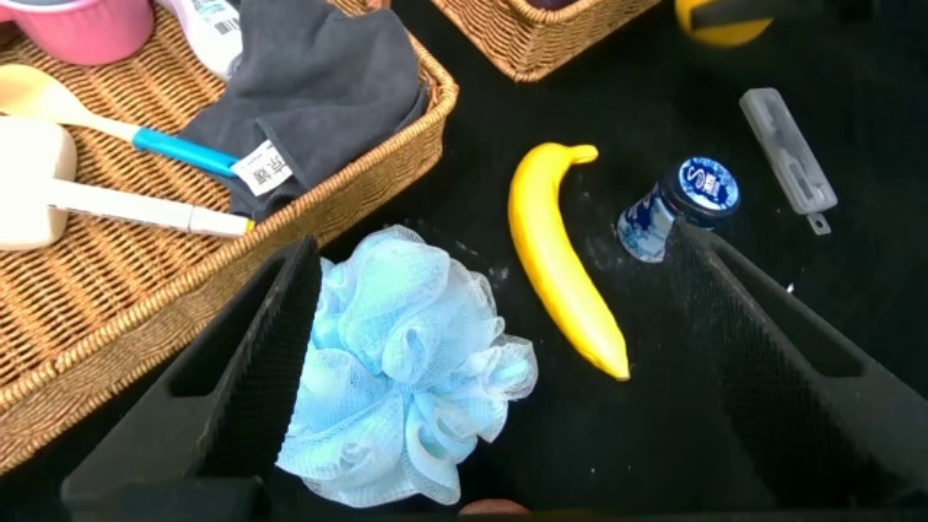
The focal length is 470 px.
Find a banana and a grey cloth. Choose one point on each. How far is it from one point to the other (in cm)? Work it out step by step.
Banana: at (558, 277), depth ≈ 31.6 cm
Grey cloth: at (324, 94), depth ≈ 31.4 cm
Gap in the image plane ≈ 20.0 cm
Depth gap = 31.6 − 31.4 = 0.2 cm
Total distance = √(gap in the image plane² + depth gap²) = √(20.0² + 0.2²) = 20.0 cm
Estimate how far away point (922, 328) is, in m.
0.383
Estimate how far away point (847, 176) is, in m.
0.433
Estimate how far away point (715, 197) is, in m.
0.296
